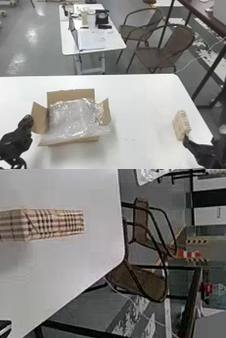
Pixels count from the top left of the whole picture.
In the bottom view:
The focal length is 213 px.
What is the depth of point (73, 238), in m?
0.455
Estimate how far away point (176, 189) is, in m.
7.157
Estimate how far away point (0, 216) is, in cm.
20.6
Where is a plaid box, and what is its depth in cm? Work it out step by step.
Location: (25, 226)
Endpoints: (20, 209), (21, 240)
Size in the image = √((21 - 20)² + (240 - 209)²) = 31 px
True size ≈ 2.9 cm
Depth = focal length × true size / size in the image = 213 × 2.9 / 31 = 19.9 cm
